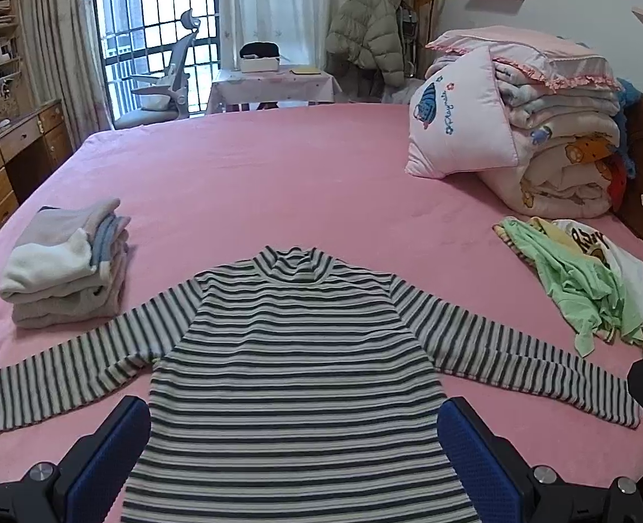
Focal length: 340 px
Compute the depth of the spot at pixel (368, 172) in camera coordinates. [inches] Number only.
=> 39
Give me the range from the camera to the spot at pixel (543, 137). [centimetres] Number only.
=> 75
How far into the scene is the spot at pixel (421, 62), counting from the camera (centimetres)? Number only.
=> 207
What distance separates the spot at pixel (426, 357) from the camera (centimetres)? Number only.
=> 45
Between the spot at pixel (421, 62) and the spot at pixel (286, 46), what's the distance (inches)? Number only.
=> 37
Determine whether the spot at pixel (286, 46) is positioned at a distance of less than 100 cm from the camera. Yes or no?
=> No.
